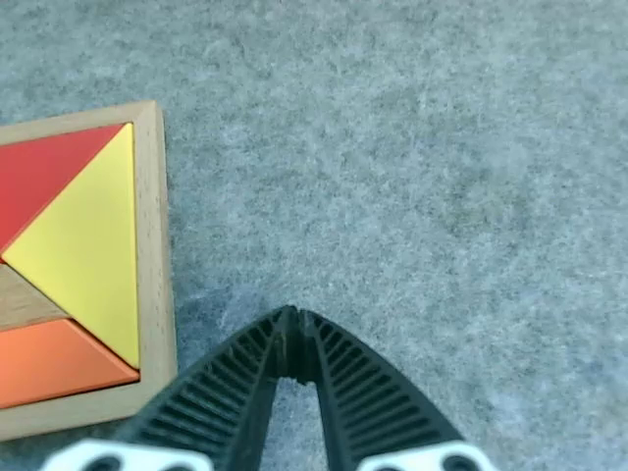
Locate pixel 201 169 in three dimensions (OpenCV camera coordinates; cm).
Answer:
(-5.0, -2.7, 17.8)

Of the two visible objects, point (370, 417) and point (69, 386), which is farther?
point (69, 386)

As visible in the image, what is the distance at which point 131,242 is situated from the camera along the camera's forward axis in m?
0.158

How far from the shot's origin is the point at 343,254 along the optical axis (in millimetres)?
163

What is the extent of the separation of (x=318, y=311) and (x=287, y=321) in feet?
0.125

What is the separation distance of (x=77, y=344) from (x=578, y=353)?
6.53 inches

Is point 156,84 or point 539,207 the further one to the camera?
point 156,84

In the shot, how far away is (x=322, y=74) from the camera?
7.55 inches

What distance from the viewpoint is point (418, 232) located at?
0.543ft

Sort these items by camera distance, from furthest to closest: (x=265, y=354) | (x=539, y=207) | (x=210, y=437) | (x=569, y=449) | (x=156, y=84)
1. (x=156, y=84)
2. (x=539, y=207)
3. (x=569, y=449)
4. (x=265, y=354)
5. (x=210, y=437)

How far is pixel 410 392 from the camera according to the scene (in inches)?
3.68

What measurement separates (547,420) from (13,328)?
178 mm

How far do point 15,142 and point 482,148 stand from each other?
0.185 m

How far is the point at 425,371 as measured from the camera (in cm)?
14.8

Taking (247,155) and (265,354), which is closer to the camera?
(265,354)

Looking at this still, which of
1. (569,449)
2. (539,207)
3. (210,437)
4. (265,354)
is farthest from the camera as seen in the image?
(539,207)

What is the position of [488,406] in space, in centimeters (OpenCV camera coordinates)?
(5.3, 5.5, 14.4)

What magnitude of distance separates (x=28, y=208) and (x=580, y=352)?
202 millimetres

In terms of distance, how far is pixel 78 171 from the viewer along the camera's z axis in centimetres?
16.9

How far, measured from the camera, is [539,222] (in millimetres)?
164

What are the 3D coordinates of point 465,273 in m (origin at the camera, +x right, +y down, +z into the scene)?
(0.050, 0.013, 0.159)

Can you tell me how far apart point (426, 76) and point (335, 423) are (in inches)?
5.96

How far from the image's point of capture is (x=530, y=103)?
0.182 meters
